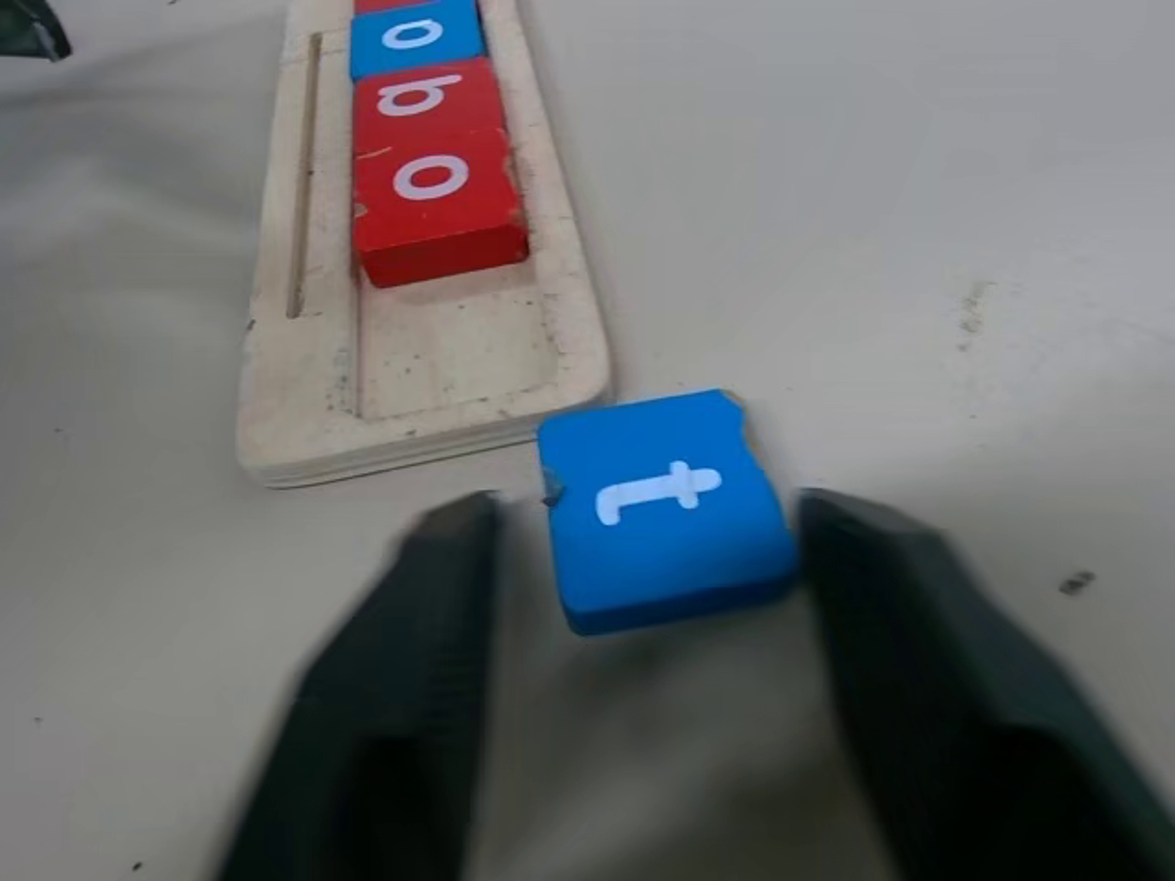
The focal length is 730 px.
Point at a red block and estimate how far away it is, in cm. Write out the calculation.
Pixel: (437, 206)
Opposite edges: (355, 221), (517, 190)
Size in the image = √((517 - 355)² + (221 - 190)²) = 165 px
Actual size ≈ 2.9 cm
Depth = focal length · actual size / size in the image = 730 · 2.9 / 165 = 12.8 cm
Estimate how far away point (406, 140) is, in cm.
14.0
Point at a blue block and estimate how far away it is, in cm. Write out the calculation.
Pixel: (667, 514)
Opposite edges: (550, 529), (773, 492)
Size in the image = √((773 - 550)² + (529 - 492)²) = 226 px
Actual size ≈ 2.9 cm
Depth = focal length · actual size / size in the image = 730 · 2.9 / 226 = 9.4 cm
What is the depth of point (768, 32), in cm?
16.7
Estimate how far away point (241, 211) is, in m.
0.151
